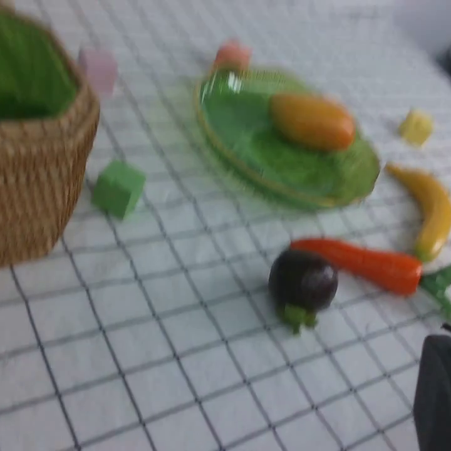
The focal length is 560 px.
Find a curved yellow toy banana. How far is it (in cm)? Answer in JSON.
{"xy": [426, 188], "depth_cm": 72.3}
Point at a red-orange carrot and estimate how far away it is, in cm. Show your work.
Location: (389, 270)
Edges: (312, 238), (419, 281)
Span in the image = √((419 - 312)² + (281 - 238)²) = 115 px
True span ≈ 11.7 cm
Distance from the camera = focal length × true span / span in the image = 560 × 11.7 / 115 = 57.0 cm
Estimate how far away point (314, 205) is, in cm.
63.4
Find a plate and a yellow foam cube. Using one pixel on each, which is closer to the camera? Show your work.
Plate: at (312, 179), depth ≈ 68.9 cm
Yellow foam cube: at (418, 124), depth ≈ 84.8 cm
Depths: 68.9 < 84.8
Closer to the camera: plate
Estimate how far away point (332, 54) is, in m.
0.983
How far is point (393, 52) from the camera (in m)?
1.089
